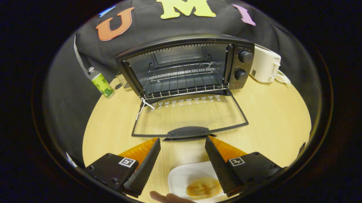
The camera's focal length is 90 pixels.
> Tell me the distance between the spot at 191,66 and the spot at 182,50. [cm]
10.3
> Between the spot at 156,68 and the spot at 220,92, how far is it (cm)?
28.2
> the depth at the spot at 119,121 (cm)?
26.5
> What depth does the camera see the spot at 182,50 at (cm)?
34.6
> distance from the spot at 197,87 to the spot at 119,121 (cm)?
28.4
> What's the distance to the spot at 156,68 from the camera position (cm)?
37.3
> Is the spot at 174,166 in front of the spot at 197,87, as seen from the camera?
yes
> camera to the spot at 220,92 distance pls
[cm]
25.2
